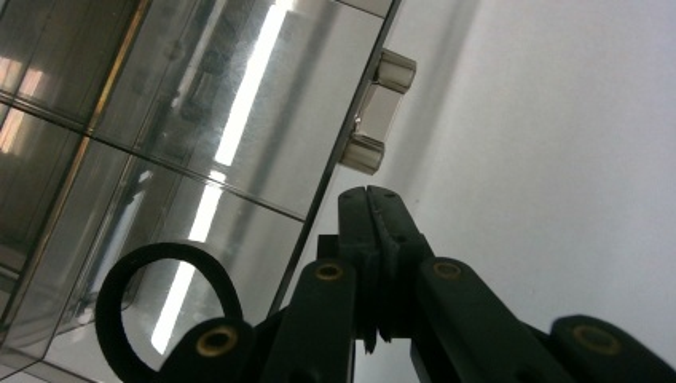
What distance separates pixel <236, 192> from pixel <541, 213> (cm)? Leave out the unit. 15.2
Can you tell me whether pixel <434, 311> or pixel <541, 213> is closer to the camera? pixel <434, 311>
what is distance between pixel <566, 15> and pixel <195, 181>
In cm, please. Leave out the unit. 20.9
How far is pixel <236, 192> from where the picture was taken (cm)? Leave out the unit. 18.1
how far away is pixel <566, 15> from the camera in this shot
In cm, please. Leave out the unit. 17.4
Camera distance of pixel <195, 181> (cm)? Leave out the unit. 18.3
